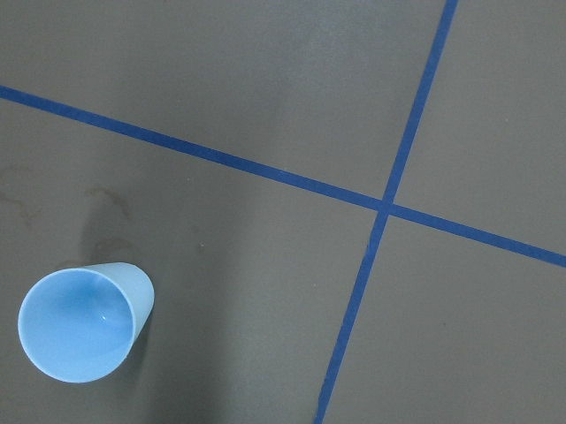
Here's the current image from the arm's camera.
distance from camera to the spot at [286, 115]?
0.349 m
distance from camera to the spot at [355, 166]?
0.354 m
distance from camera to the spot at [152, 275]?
0.351 m
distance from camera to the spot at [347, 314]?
0.360 m
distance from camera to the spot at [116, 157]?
0.344 m
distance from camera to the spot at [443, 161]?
0.357 m
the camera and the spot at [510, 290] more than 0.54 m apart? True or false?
False
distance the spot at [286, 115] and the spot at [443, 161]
0.143 m
